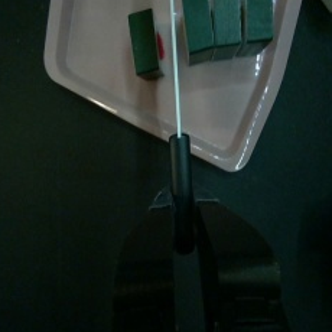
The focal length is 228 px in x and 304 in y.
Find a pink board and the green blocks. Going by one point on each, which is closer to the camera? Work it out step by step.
Pink board: pixel (88, 77), depth ≈ 22.0 cm
Green blocks: pixel (218, 16), depth ≈ 17.4 cm
Compare the depths: 17.4 < 22.0
Closer: green blocks
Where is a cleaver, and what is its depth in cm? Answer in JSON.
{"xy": [181, 166], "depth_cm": 12.0}
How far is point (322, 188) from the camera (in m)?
0.216
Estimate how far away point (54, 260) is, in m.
0.236
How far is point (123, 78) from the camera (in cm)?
21.8
